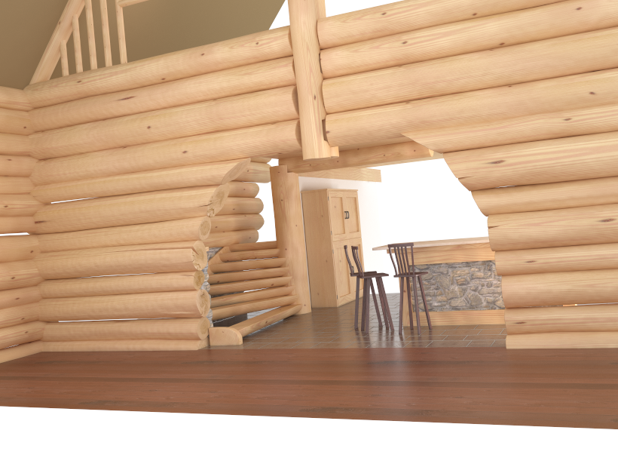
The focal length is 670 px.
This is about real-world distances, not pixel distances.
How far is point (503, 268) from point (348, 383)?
251 centimetres

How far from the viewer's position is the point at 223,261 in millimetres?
13200

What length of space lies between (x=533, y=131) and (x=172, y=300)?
565cm

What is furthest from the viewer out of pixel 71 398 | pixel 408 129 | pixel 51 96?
pixel 51 96

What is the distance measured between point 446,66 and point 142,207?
505 cm

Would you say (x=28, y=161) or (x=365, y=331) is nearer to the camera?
(x=365, y=331)

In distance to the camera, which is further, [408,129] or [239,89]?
[239,89]

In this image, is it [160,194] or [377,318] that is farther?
[377,318]

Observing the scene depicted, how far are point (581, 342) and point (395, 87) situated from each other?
12.6 ft

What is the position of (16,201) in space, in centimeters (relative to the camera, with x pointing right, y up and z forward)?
(-476, 50, 1086)

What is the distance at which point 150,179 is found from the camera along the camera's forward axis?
10246mm

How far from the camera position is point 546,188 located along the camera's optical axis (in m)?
8.03

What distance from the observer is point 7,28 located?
10269 millimetres

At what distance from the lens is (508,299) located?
814cm

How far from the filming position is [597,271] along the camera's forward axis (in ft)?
25.5

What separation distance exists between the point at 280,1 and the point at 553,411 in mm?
12631

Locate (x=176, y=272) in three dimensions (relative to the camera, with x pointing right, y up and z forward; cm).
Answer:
(-202, -62, 1024)

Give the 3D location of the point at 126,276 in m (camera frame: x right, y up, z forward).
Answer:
(-2.88, -0.70, 10.59)

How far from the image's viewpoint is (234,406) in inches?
259

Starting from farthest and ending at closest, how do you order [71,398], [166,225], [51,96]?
[51,96], [166,225], [71,398]

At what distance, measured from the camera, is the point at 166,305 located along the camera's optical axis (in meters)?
10.2

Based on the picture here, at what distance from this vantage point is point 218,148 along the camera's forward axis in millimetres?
9704

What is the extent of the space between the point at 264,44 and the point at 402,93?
2158mm
